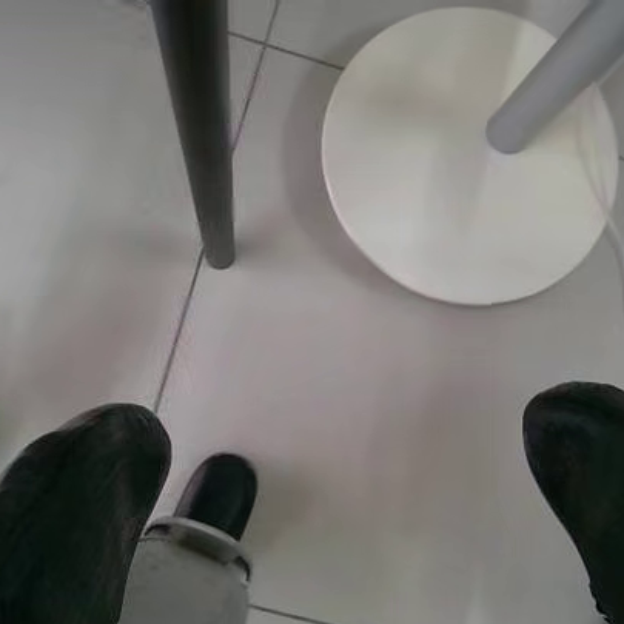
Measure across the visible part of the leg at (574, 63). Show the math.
Physical size ≈ 4.5 cm
Endpoints: (555, 44), (593, 82)
Apparent size = √((593 - 555)² + (82 - 44)²) = 54 px
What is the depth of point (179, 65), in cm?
25.7
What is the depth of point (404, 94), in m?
0.662
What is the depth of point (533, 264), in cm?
67.0
